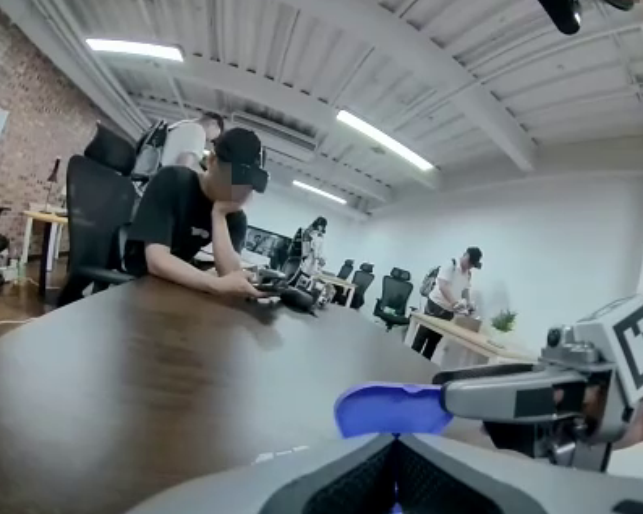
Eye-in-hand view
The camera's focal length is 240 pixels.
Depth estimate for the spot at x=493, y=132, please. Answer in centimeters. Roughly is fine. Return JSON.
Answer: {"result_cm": 192}
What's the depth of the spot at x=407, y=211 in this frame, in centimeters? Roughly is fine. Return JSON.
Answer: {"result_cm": 421}
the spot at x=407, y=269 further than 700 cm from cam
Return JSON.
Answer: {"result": false}
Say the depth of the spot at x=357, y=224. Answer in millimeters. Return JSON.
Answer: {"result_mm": 5661}
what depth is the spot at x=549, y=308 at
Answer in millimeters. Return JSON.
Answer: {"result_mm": 1531}
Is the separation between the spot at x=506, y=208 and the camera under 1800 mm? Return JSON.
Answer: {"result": false}
